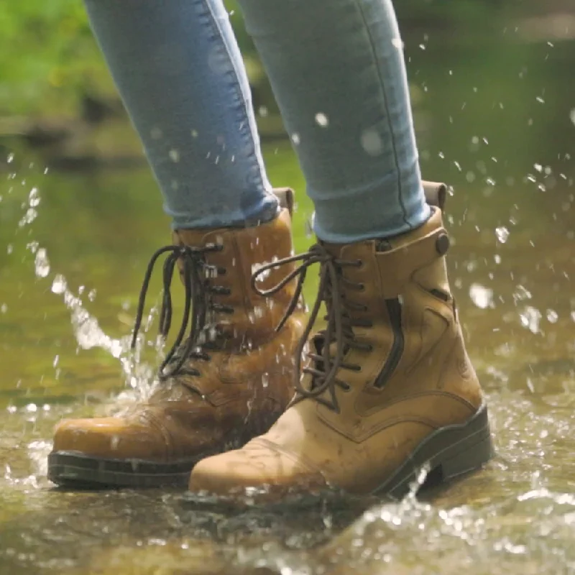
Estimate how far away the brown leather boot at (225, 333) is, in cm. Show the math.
Edge pixels: (289, 187), (118, 486)
True size: about 28.4 cm
Apparent size = sqrt((289 - 118)^2 + (486 - 187)^2) = 344 px
Focal length: about 4100 px
Distance = focal length * true size / apparent size = 4100 * 28.4 / 344 = 338.5 cm
